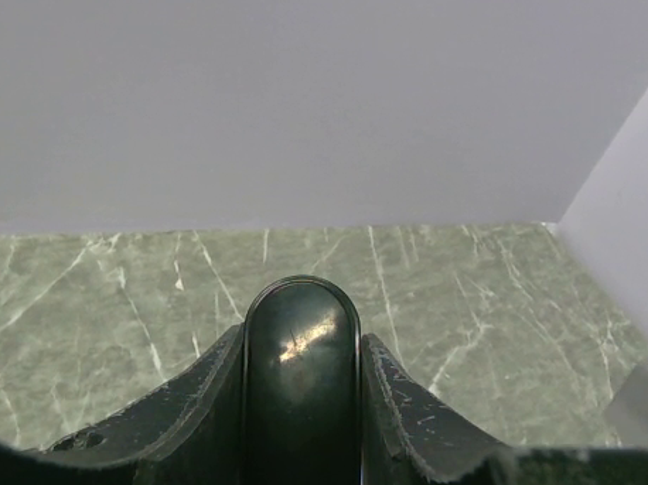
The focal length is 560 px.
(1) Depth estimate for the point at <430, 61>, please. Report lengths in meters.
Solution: 0.629 m.
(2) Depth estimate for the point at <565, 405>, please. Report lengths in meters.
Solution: 0.606 m.
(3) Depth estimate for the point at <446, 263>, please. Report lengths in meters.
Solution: 0.752 m.
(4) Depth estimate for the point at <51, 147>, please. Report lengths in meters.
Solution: 0.547 m.
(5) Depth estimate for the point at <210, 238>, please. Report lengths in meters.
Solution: 0.668 m.
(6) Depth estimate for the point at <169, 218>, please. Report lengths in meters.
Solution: 0.649 m.
